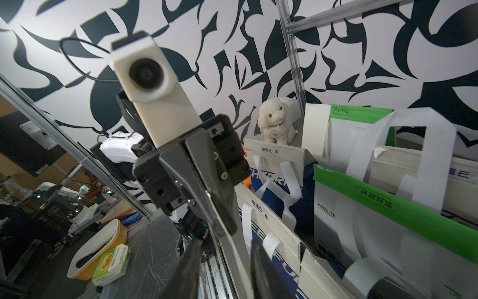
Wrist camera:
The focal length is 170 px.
1. fingers to the green-and-white bag near [389, 237] how far
I need it in cm.
26.5 centimeters
